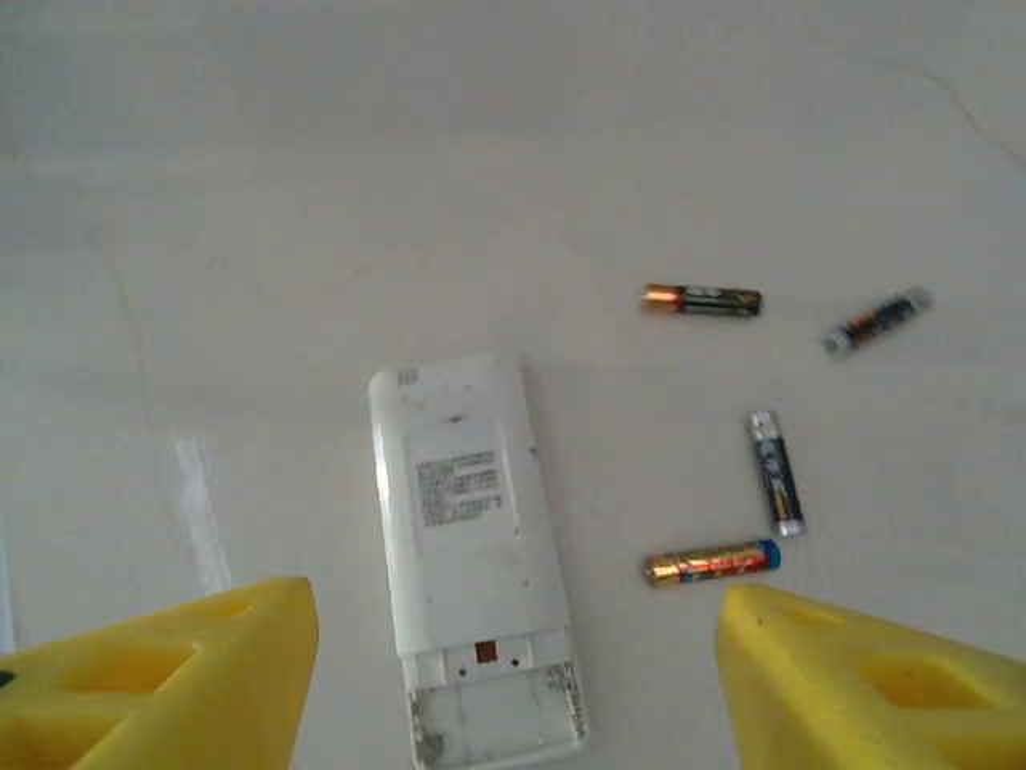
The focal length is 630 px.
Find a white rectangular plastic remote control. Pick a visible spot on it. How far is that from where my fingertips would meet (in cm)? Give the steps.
Where the fingertips would meet: at (518, 610), depth ≈ 9.4 cm
White rectangular plastic remote control: at (473, 554), depth ≈ 19.1 cm
Ahead = object depth − fingertip depth = 19.1 − 9.4 = 9.7 cm
Right of the fingertips ≈ -1.2 cm
Down from the fingertips ≈ 1.8 cm
Distance = √(ahead² + right² + down²) = √(9.7² + (-1.2)² + 1.8²) = 9.9 cm
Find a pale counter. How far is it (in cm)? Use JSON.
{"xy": [483, 145], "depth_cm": 26.2}
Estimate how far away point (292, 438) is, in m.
0.221
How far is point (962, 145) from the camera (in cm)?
26.3
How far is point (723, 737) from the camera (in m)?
0.190
